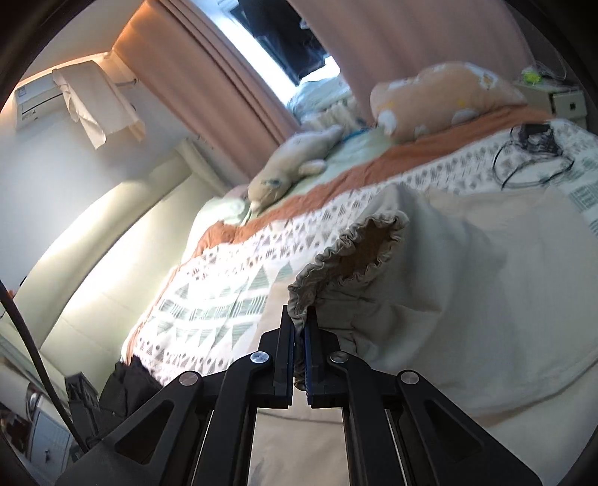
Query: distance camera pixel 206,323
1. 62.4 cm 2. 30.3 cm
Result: 1
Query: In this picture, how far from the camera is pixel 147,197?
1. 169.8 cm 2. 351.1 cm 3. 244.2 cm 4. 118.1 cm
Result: 4
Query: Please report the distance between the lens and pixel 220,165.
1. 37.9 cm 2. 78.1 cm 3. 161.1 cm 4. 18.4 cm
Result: 3
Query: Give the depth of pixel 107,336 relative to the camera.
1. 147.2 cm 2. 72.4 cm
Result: 2
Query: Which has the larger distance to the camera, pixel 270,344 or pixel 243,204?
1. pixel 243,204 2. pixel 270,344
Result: 1
